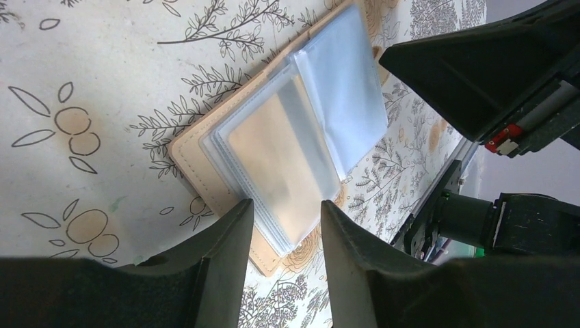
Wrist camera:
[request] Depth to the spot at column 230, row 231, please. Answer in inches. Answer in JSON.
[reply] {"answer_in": 3.9}
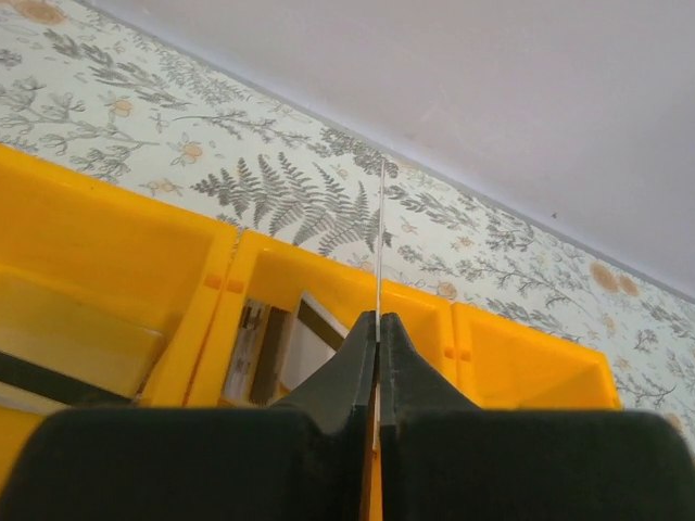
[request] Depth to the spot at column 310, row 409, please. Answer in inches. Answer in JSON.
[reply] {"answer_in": 3.0}
